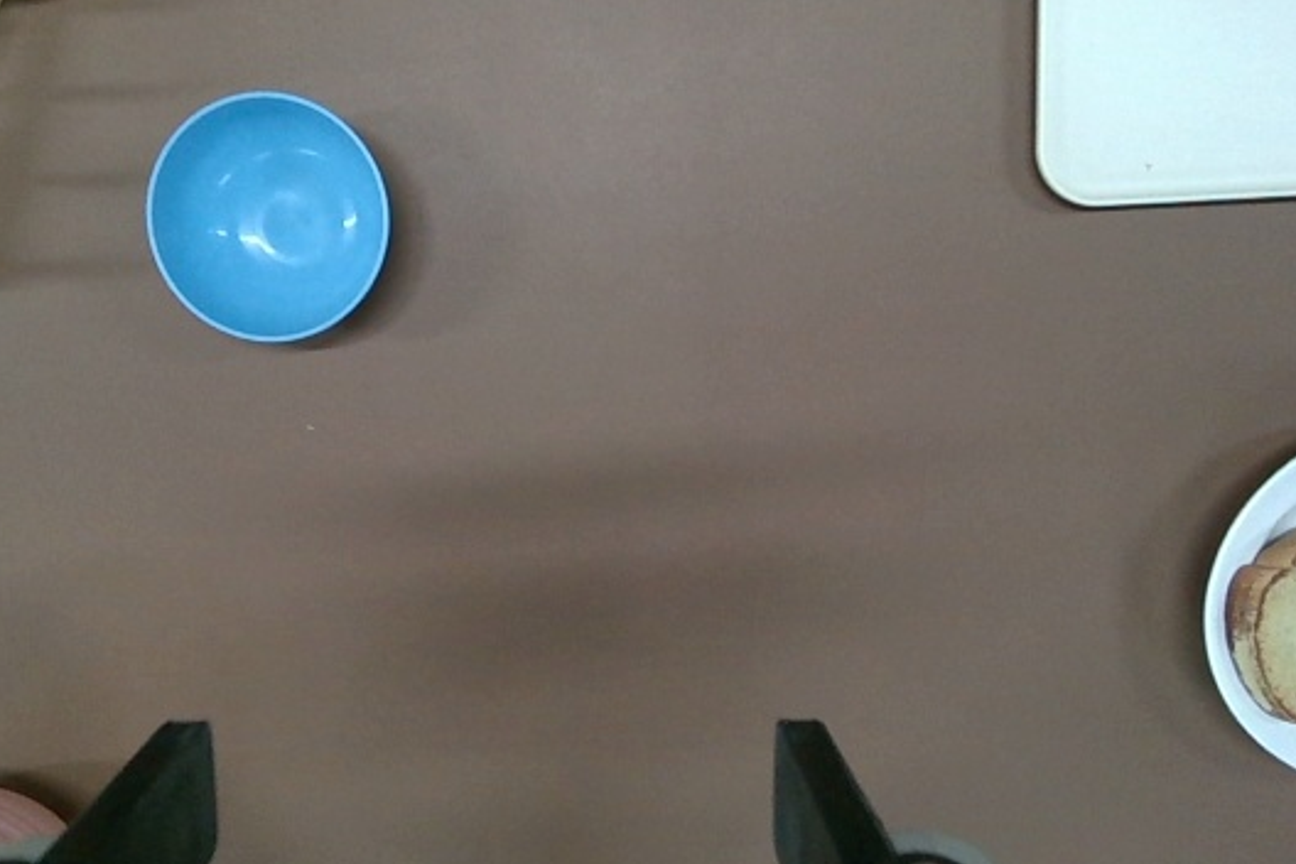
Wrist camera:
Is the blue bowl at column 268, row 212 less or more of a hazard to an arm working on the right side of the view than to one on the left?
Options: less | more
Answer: less
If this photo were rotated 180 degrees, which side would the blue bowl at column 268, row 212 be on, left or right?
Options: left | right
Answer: right
